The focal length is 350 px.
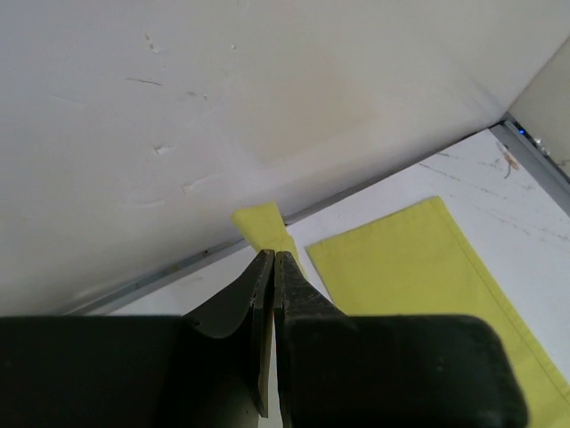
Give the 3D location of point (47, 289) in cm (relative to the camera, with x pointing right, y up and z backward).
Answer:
(-23.1, -6.7, -33.1)

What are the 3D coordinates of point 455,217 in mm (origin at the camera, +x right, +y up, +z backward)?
(211, 2, -435)

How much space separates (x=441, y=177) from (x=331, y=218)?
16.2 cm

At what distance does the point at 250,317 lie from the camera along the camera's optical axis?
80 mm

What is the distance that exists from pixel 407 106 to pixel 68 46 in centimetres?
30.1

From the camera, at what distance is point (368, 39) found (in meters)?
0.241

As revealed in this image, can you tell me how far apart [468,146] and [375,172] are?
0.142m

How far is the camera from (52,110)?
0.575 ft

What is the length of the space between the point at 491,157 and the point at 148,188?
44.6 centimetres

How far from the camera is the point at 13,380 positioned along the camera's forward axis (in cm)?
3.1

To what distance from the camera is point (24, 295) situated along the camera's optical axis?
320 mm

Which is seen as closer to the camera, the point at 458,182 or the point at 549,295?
the point at 549,295

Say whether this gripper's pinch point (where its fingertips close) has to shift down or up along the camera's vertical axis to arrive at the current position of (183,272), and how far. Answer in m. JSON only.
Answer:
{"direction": "down", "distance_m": 0.044}

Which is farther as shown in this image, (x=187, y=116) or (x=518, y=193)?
(x=518, y=193)

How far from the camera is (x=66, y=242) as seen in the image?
279mm

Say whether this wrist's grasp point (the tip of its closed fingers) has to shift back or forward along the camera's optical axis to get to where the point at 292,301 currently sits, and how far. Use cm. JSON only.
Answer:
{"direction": "back", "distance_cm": 6.0}

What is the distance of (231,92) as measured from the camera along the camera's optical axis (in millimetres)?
224

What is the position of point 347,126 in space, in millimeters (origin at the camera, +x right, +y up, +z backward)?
(58, 89, -332)

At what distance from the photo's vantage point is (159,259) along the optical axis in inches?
15.36

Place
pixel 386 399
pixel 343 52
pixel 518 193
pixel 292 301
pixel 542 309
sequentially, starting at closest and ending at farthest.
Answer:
1. pixel 386 399
2. pixel 292 301
3. pixel 343 52
4. pixel 542 309
5. pixel 518 193

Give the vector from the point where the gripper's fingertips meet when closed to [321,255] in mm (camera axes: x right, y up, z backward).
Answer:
(46, -26, -253)

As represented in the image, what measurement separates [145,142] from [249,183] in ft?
0.415

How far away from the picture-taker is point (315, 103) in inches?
10.93

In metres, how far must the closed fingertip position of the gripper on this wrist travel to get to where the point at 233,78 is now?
0.125

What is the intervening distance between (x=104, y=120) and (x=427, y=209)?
1.211 ft

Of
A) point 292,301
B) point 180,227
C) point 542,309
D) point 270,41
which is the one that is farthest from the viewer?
point 542,309

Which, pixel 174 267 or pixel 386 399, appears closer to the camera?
pixel 386 399
